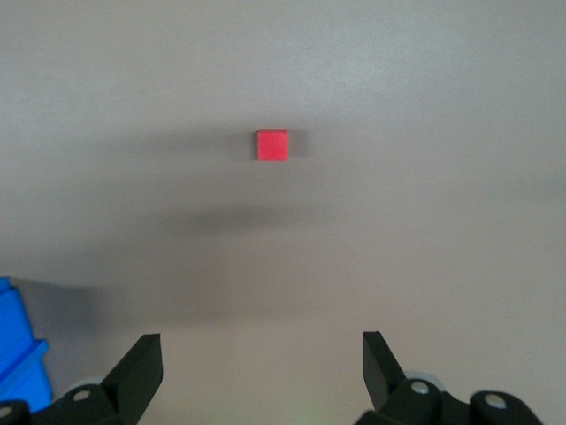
> Tell me the distance from the viewpoint to the red cube seen at (271, 141).
A) 745mm
B) 236mm
C) 1325mm
D) 419mm
D
> Measure the width of the red cube seen at (271, 141) from the image.
A) 52mm
B) 36mm
C) 77mm
D) 24mm
B
> How much distance separates the camera from the blue bin seen at (24, 381)?
A) 520mm
B) 136mm
C) 266mm
A
